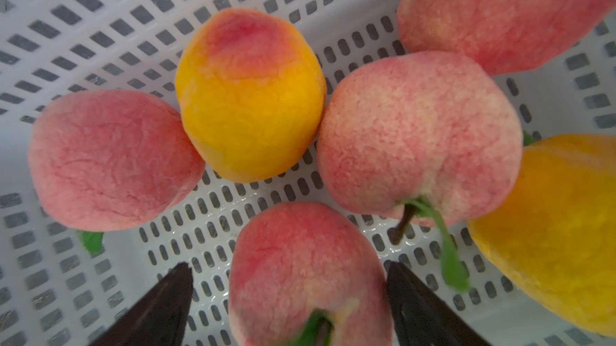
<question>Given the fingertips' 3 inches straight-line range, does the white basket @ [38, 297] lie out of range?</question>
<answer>Yes.</answer>
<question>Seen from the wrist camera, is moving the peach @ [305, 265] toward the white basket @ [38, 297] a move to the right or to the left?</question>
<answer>left</answer>
